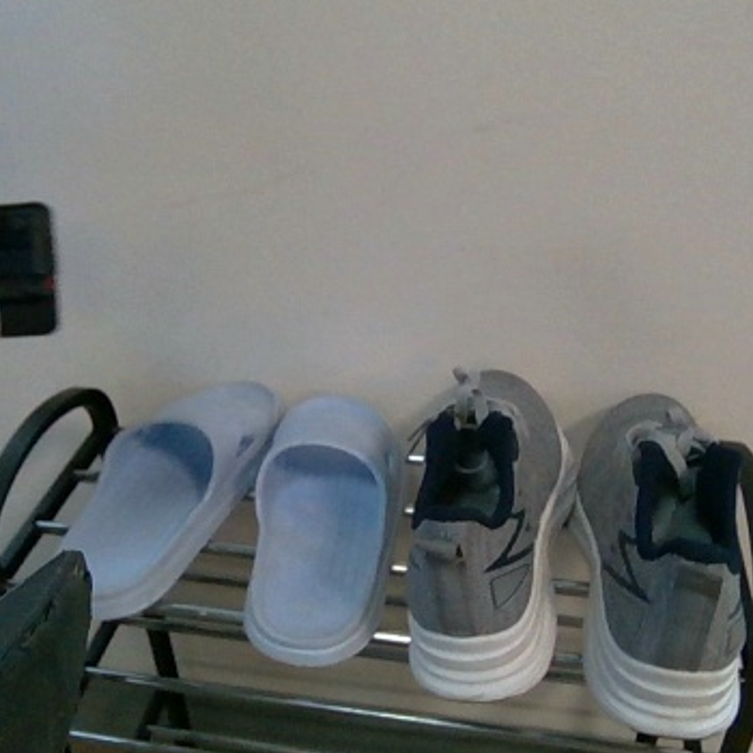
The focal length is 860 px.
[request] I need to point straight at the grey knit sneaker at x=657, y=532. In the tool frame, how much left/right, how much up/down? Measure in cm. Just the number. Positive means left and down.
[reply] [-14.1, 22.5]
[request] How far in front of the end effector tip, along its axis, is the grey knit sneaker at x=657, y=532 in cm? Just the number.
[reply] 28.3
